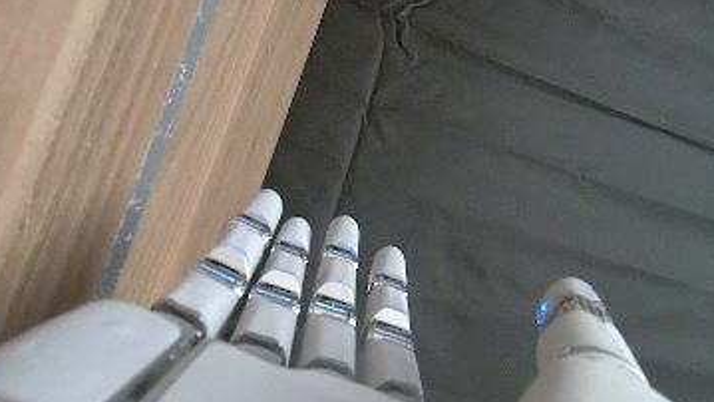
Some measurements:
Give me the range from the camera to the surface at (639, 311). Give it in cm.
It's 53.5 cm away.

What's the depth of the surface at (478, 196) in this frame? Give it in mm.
The surface at (478, 196) sits about 550 mm away.

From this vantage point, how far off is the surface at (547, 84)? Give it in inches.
Roughly 22.6 in.

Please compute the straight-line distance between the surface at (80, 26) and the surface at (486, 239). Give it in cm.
Around 46.9 cm, point to point.

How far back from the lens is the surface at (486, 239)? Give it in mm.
It's roughly 542 mm from the lens.

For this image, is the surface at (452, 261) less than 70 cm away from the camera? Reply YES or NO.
YES.

